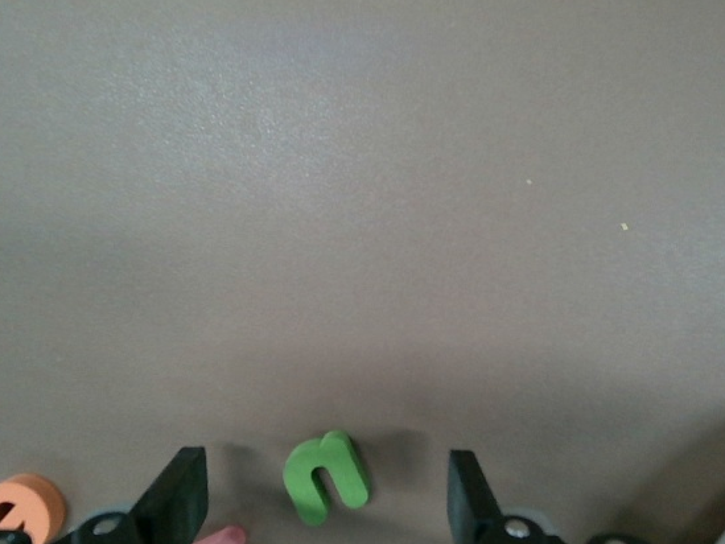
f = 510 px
[INFO] the point at (x=354, y=476) observed depth: 0.160 m.
[INFO] range to the point at (x=708, y=52): 0.160 m.
[INFO] straight-line distance the point at (x=148, y=131) to the point at (x=708, y=52): 0.180 m.
[INFO] the point at (x=658, y=321) camera depth: 0.161 m.
